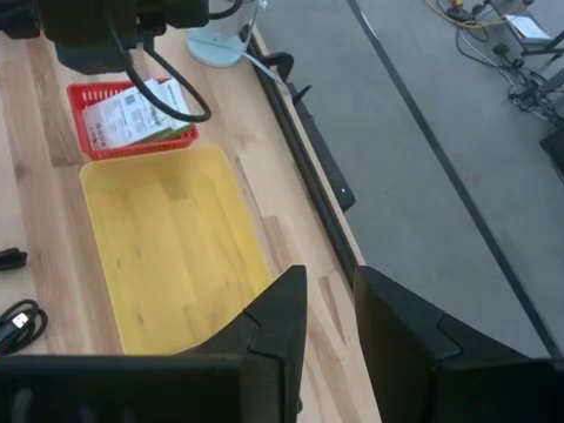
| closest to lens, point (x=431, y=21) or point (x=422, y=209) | Point (x=422, y=209). |
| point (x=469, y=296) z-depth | 1.7 m. |
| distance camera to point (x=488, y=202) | 2.0 m. |
